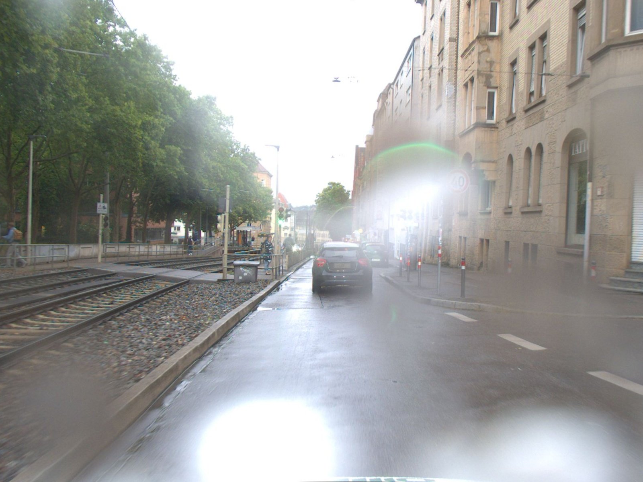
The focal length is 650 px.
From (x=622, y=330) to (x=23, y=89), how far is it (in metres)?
28.2

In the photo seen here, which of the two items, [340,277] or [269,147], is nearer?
[340,277]

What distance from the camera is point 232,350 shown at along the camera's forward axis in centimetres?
939

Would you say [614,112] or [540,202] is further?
[540,202]

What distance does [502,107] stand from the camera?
25388 millimetres

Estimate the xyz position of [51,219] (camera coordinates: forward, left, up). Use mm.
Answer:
(61822, 25205, 1875)

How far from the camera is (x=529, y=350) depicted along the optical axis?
8910 millimetres

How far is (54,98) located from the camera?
30389 millimetres

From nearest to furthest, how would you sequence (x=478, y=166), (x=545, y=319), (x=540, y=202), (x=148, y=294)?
(x=545, y=319), (x=148, y=294), (x=540, y=202), (x=478, y=166)

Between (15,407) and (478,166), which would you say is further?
(478,166)

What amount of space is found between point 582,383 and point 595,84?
10.2 m

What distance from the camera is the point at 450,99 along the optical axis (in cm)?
3794

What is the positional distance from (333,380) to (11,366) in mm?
4039

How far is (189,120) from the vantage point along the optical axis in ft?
185

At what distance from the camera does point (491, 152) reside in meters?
26.1

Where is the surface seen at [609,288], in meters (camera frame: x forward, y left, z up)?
(14.75, -6.67, -1.06)

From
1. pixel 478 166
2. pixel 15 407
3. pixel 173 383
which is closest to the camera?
pixel 15 407

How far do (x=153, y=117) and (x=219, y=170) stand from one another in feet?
69.0

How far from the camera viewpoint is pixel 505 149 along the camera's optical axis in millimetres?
24970

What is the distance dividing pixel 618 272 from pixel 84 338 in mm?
11822

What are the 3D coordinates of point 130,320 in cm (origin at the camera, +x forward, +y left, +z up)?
(1306, 379, -151)

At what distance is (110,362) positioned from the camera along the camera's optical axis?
27.6ft

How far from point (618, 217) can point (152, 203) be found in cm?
6264
